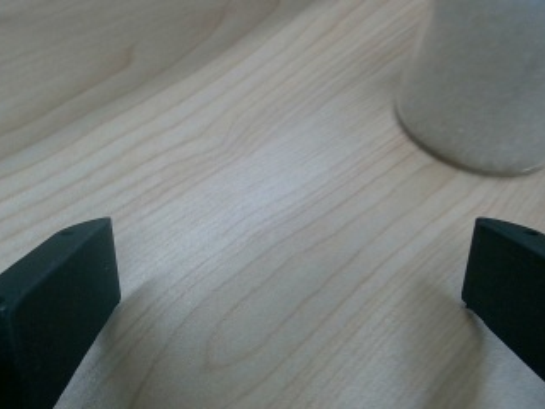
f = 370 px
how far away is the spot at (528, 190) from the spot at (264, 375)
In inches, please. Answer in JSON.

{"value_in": 5.4}

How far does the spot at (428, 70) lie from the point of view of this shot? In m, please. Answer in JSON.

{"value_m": 0.157}

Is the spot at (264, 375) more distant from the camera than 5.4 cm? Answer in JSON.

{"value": true}

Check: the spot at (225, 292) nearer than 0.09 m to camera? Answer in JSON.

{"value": false}

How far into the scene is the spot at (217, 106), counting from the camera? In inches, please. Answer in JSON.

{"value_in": 7.3}

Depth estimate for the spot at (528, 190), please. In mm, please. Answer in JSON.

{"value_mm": 164}

